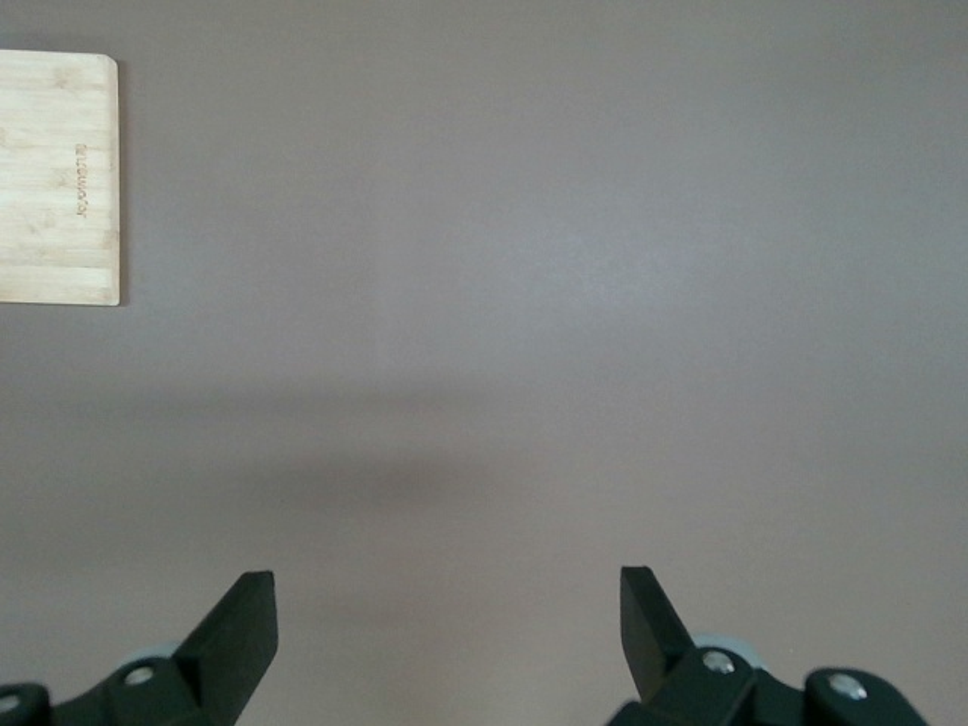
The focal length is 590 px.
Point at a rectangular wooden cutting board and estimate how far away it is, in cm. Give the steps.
Pixel: (58, 97)
Edge pixels: (59, 53), (59, 303)
Apparent size = 303 - 53 = 250 px
Physical size ≈ 24.0 cm
Depth = focal length · physical size / apparent size = 590 · 24.0 / 250 = 56.6 cm
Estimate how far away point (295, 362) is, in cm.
58.9
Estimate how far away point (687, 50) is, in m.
0.561
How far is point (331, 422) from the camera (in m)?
0.594
